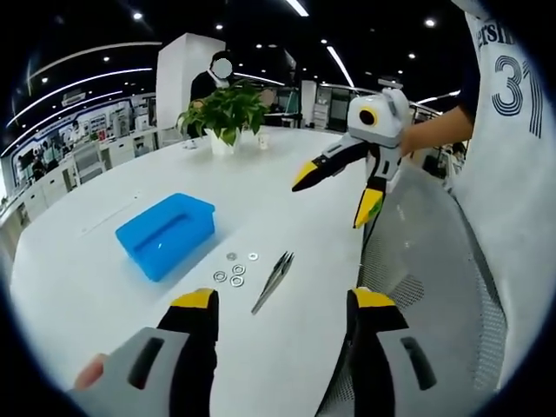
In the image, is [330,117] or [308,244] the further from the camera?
[330,117]

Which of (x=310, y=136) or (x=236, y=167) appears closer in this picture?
(x=236, y=167)

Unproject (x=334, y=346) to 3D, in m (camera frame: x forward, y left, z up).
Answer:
(0.161, -0.062, -0.157)

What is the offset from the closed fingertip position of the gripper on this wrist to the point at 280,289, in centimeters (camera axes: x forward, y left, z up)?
(11.7, 0.3, -5.0)

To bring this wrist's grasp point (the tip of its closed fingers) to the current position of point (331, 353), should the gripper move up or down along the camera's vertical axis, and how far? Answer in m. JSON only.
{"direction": "down", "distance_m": 0.103}

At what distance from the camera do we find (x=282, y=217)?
383 mm

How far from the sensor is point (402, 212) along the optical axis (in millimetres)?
294

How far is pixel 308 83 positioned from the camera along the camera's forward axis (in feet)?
16.785

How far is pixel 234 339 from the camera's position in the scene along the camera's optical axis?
16.5cm

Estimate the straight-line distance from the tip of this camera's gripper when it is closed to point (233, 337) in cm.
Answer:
11.6

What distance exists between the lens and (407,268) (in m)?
0.217

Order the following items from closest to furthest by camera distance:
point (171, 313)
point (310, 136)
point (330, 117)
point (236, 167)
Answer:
point (171, 313) → point (236, 167) → point (310, 136) → point (330, 117)

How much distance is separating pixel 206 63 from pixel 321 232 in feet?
11.866

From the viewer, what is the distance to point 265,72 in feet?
14.291

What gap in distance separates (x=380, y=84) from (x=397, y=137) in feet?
20.534

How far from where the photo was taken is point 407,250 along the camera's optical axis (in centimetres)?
23.7

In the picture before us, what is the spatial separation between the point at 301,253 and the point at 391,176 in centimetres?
18.4

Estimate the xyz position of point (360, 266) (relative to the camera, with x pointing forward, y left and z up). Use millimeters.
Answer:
(271, -132, -93)

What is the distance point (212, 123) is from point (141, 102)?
15.915ft

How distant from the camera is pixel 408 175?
314 millimetres

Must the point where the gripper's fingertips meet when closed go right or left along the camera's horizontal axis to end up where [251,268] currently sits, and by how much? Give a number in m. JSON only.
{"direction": "left", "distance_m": 0.046}

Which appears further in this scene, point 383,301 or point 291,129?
point 291,129

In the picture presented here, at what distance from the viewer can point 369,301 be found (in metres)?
0.085

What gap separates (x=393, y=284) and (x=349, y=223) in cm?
17.6

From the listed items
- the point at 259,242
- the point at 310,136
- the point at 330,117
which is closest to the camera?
the point at 259,242

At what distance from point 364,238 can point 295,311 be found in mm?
213

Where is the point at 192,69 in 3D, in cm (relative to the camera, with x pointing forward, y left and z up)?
(213.9, 147.5, 237.4)
